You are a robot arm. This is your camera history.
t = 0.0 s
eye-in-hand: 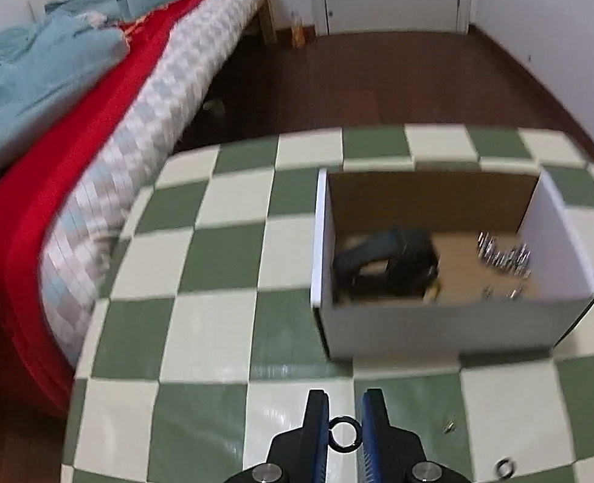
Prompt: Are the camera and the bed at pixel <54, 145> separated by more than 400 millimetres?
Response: Yes

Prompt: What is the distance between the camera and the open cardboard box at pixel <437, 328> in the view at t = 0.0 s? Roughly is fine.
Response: The open cardboard box at pixel <437, 328> in the view at t = 0.0 s lies at roughly 206 millimetres from the camera.

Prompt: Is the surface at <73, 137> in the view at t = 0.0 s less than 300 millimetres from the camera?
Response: No

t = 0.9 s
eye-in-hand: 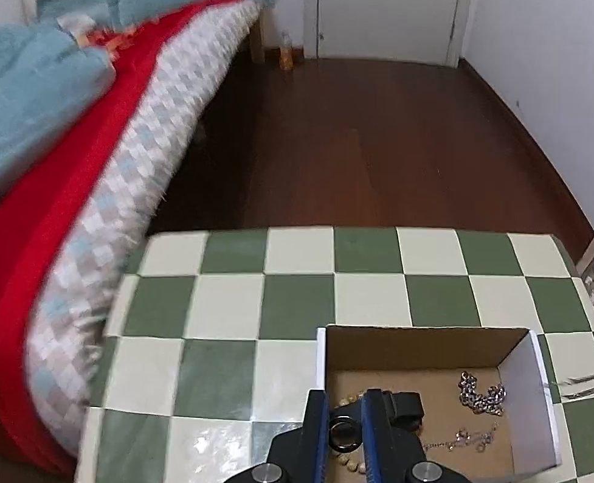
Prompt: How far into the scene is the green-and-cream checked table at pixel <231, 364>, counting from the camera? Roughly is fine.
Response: Looking through the camera, the green-and-cream checked table at pixel <231, 364> is about 326 millimetres away.

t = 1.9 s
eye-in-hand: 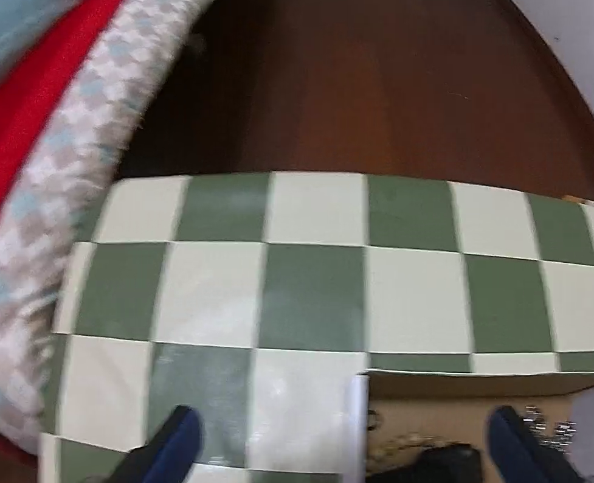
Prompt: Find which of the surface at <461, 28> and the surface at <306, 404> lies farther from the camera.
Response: Measured from the camera, the farther of the surface at <461, 28> and the surface at <306, 404> is the surface at <461, 28>.

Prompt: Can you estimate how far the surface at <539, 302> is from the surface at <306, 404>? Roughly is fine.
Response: Straight-line distance, the surface at <306, 404> to the surface at <539, 302>: 194 millimetres.

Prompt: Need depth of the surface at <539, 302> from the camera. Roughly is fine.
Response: Looking through the camera, the surface at <539, 302> is about 244 millimetres away.

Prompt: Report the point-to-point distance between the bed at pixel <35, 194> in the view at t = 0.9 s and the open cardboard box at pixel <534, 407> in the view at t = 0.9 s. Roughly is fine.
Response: A string stretched from the bed at pixel <35, 194> in the view at t = 0.9 s to the open cardboard box at pixel <534, 407> in the view at t = 0.9 s would measure 660 millimetres.

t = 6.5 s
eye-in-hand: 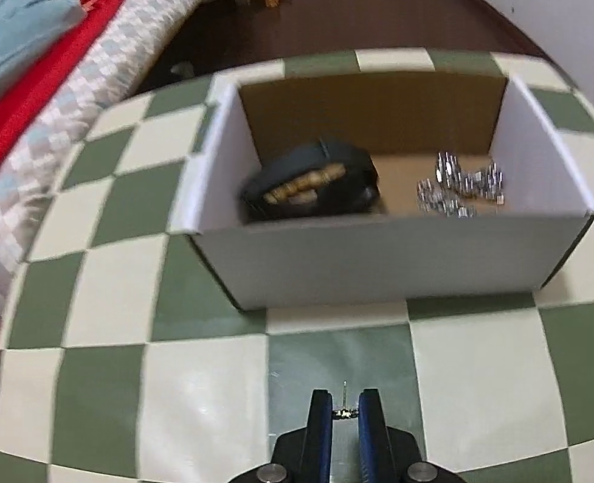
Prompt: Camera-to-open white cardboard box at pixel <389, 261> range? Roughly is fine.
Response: The camera is separated from the open white cardboard box at pixel <389, 261> by 160 millimetres.

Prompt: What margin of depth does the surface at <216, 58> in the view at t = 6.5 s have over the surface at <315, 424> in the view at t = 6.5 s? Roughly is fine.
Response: The camera's distance to the surface at <216, 58> in the view at t = 6.5 s is greater than its distance to the surface at <315, 424> in the view at t = 6.5 s by 1299 millimetres.

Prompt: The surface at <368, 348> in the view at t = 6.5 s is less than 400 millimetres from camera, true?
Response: Yes

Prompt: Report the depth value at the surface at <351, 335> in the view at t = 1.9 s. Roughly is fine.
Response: In camera coordinates, the surface at <351, 335> in the view at t = 1.9 s has a depth of 239 millimetres.

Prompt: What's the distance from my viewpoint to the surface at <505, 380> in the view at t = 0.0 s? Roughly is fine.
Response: Seen from the camera, the surface at <505, 380> in the view at t = 0.0 s lies at a depth of 213 millimetres.

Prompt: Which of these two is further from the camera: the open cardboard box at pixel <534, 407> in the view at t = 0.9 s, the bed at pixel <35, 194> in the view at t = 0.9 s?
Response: Of the open cardboard box at pixel <534, 407> in the view at t = 0.9 s and the bed at pixel <35, 194> in the view at t = 0.9 s, the one sitting further away is the bed.

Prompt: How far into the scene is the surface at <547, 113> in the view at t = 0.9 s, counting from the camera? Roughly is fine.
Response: The camera is separated from the surface at <547, 113> in the view at t = 0.9 s by 1170 millimetres.

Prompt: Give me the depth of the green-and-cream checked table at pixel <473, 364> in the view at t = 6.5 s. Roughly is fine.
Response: Looking through the camera, the green-and-cream checked table at pixel <473, 364> in the view at t = 6.5 s is about 163 millimetres away.

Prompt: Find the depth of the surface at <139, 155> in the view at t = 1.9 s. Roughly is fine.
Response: Seen from the camera, the surface at <139, 155> in the view at t = 1.9 s lies at a depth of 928 millimetres.

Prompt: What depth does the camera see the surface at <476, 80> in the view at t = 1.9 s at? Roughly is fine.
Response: From where the picture was taken, the surface at <476, 80> in the view at t = 1.9 s is about 1082 millimetres away.

